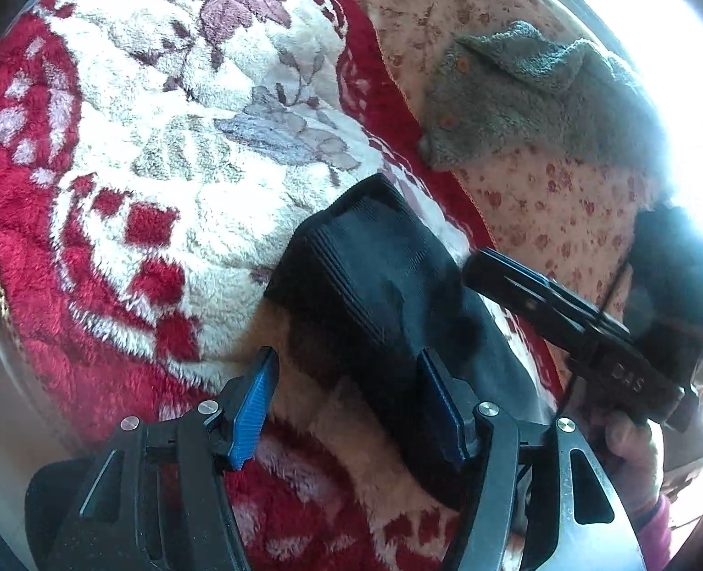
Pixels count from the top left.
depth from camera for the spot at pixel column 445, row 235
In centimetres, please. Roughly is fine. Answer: 29
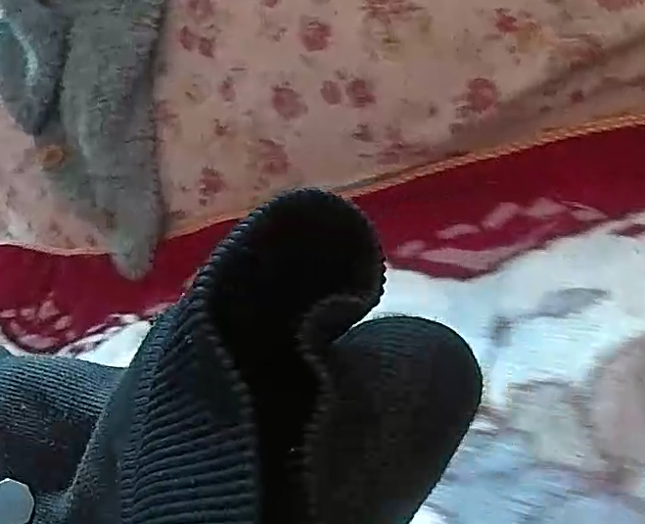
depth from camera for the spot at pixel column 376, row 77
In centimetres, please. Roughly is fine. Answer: 41
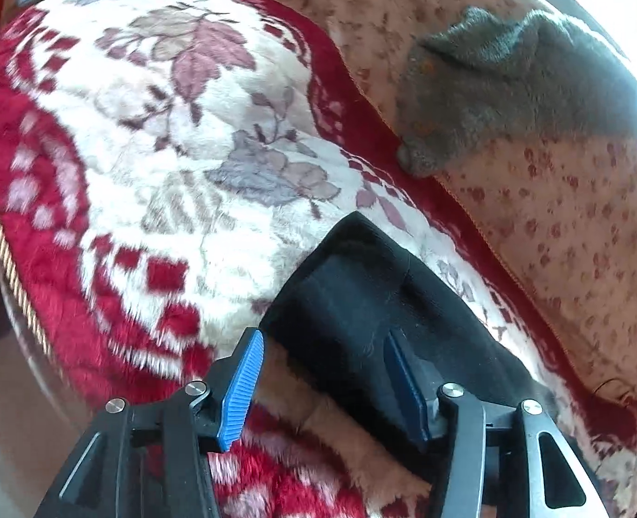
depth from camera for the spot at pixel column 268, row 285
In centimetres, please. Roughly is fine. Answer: 18
